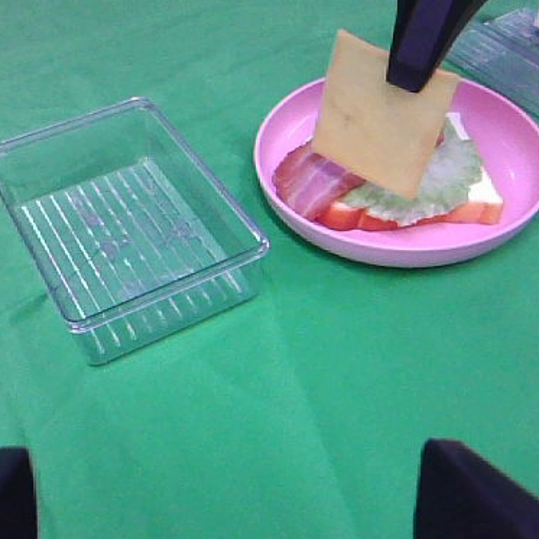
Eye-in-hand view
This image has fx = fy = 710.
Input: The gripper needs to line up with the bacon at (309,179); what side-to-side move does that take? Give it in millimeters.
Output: Probably 67 millimeters to the right.
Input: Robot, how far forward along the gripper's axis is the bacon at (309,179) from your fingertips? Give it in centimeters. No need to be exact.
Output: Still 40 centimeters.
